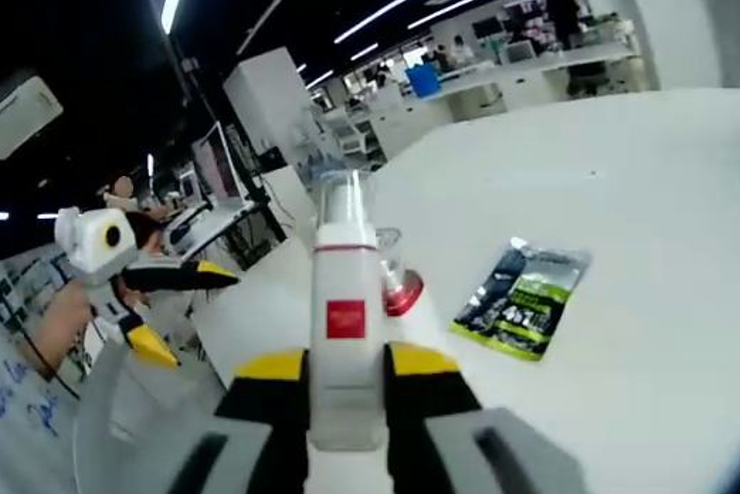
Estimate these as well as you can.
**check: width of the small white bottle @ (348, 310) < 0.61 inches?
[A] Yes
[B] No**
[B]

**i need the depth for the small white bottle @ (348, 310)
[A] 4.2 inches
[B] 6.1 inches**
[A]

